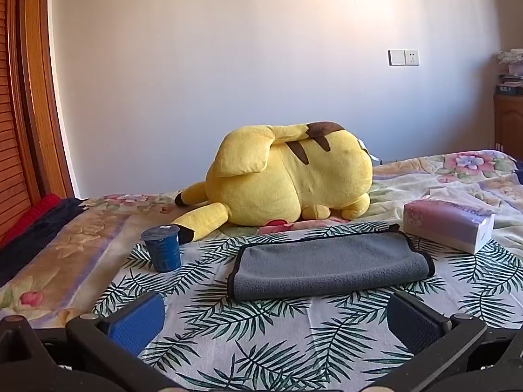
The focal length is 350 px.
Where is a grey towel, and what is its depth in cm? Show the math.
Position in the image: (348, 262)
Edge pixels: (228, 278), (420, 252)
Span in the image = √((420 − 228)² + (278 − 252)²) = 194 px
Real span ≈ 28.2 cm
Depth = focal length × real span ÷ span in the image = 350 × 28.2 ÷ 194 = 50.9 cm
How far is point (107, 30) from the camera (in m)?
1.52
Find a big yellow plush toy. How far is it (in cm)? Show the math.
Position in the image: (268, 172)
Edge pixels: (263, 125), (276, 219)
Span in the image = √((276 − 263)² + (219 − 125)²) = 95 px
Real span ≈ 21.5 cm
Depth = focal length × real span ÷ span in the image = 350 × 21.5 ÷ 95 = 79.2 cm
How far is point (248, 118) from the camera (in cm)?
172.6
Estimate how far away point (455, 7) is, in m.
1.51
